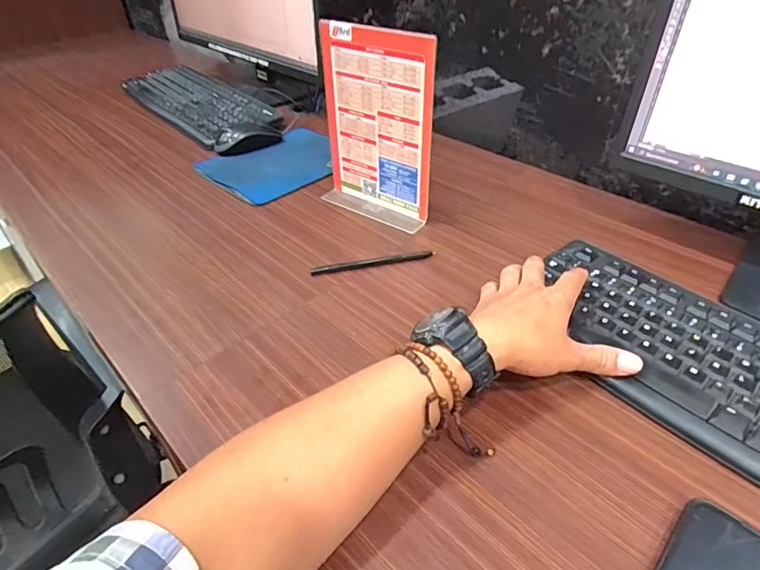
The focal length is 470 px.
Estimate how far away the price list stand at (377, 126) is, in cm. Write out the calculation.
Opposite edges: (377, 26), (366, 217)
True size ≈ 22.4 cm
Apparent size = sqrt((377 - 366)^2 + (217 - 26)^2) = 191 px
Depth = focal length * true size / apparent size = 470 * 22.4 / 191 = 55.1 cm
